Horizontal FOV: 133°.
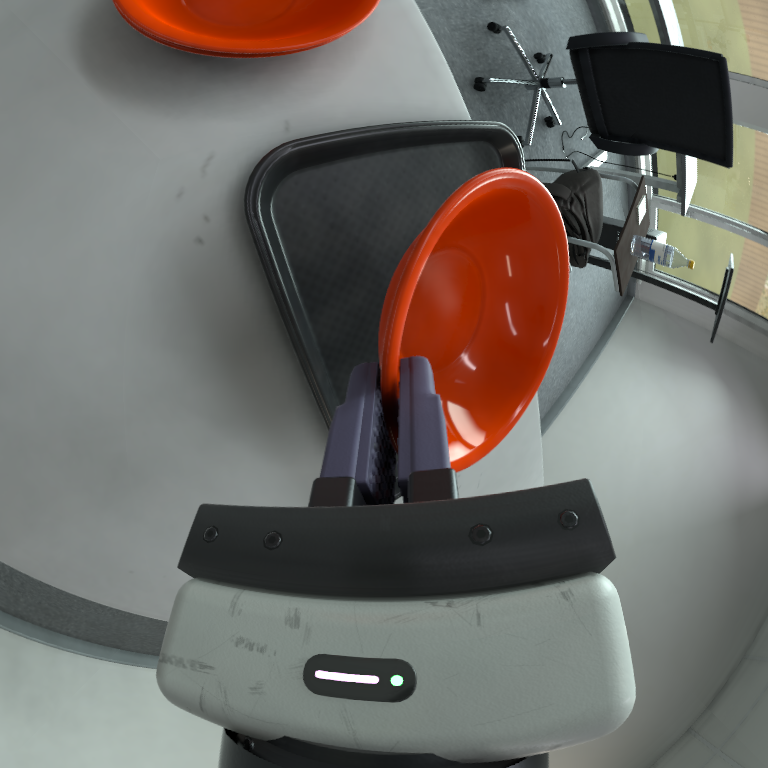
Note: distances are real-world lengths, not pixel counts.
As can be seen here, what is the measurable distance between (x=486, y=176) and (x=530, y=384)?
140 mm

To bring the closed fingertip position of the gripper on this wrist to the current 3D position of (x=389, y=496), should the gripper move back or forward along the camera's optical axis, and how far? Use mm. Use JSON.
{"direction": "back", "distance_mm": 25}

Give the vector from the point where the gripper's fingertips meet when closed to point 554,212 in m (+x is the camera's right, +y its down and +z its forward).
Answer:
(0.082, -0.093, 0.008)

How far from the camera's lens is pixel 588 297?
2254 millimetres

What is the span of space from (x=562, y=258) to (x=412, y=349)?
0.346 ft

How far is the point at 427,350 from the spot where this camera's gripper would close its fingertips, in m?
0.056

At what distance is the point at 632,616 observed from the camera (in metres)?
1.403

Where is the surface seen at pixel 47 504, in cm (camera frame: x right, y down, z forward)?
(-26.3, 9.4, 15.0)

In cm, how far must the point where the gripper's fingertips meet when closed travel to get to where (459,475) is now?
38.6

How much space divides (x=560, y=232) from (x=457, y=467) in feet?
0.461

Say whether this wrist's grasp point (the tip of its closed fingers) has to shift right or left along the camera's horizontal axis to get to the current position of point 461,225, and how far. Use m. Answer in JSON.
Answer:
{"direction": "right", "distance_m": 0.032}

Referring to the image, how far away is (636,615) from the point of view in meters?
1.392

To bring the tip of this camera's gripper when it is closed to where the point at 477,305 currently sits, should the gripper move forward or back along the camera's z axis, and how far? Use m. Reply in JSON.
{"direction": "forward", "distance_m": 0.062}

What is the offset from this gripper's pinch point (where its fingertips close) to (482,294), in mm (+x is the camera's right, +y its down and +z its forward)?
(55, -60, 61)

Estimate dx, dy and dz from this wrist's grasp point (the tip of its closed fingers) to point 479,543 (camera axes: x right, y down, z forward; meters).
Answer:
(0.012, 0.024, -0.076)

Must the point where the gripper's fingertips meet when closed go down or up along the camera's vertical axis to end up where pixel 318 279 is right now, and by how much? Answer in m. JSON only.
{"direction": "up", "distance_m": 0.077}

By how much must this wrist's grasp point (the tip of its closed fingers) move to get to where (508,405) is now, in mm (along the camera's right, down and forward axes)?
(73, 8, 68)

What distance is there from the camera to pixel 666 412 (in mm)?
2094

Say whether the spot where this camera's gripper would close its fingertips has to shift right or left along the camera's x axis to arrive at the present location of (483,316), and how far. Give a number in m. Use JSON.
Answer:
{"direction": "right", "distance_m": 0.057}

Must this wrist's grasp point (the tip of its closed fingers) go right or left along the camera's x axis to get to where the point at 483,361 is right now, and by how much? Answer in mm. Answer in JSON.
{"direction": "right", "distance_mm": 58}
